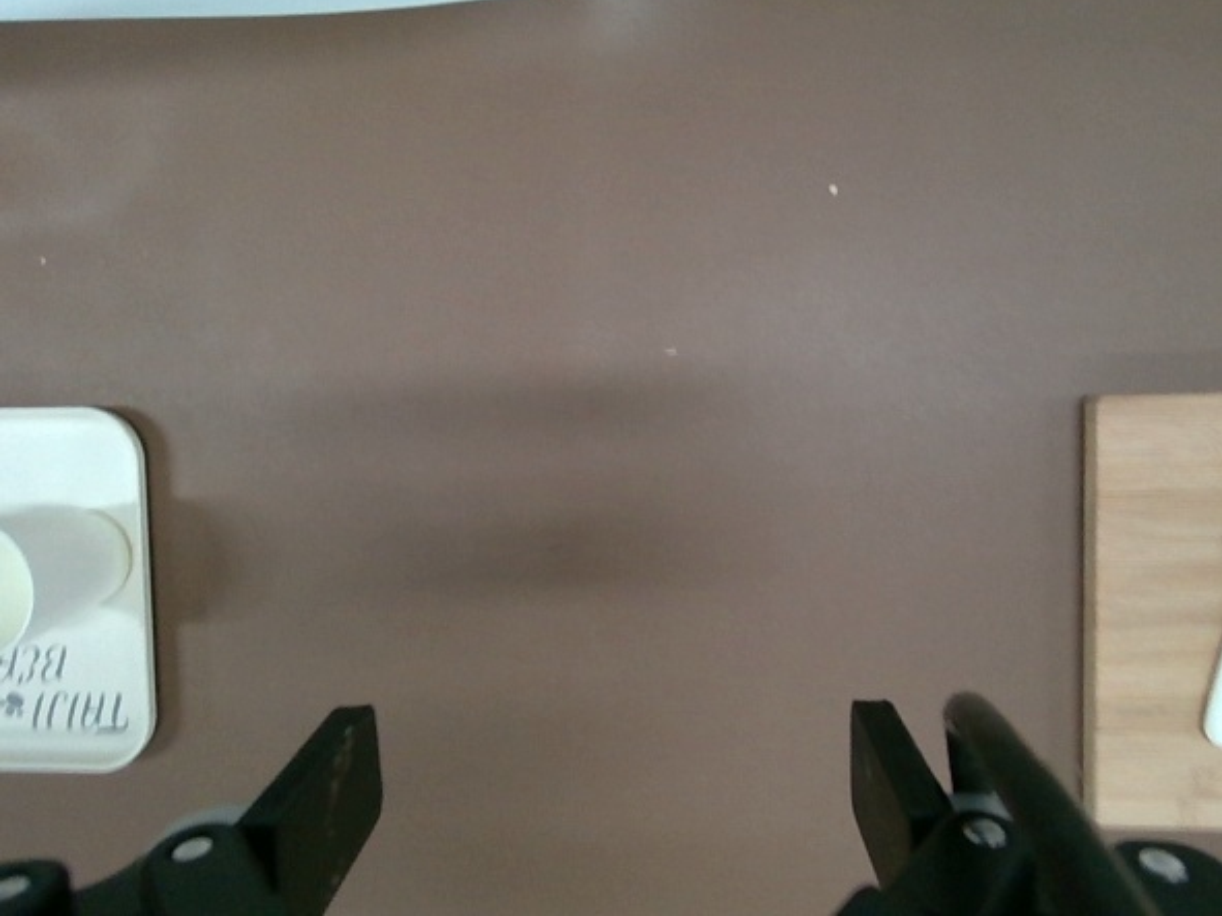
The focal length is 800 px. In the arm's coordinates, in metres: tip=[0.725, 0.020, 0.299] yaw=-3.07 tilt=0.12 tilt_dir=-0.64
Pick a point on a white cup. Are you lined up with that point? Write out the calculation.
White cup: pixel (67, 555)
Where the gripper would land: (689, 507)
Error right in the picture ~ -0.337 m
Error up in the picture ~ -0.018 m
Picture right, in the arm's axes = (cos(yaw), sin(yaw)) = (cos(-3.07), sin(-3.07)) = (-0.997, -0.072)
Picture up, in the arm's axes = (-sin(yaw), cos(yaw)) = (0.072, -0.997)
Move = error right * picture right + error up * picture up = -0.337 * (-0.997, -0.072) + (-0.018) * (0.072, -0.997) = (0.335, 0.042) m
Goal = tip + move = (0.725, 0.020) + (0.335, 0.042) = (1.060, 0.062) m
Distance to move = sqrt(0.335**2 + 0.042**2) = 0.338 m
Lined up (within 0.02 m)? 0.338 >= 0.02, so no
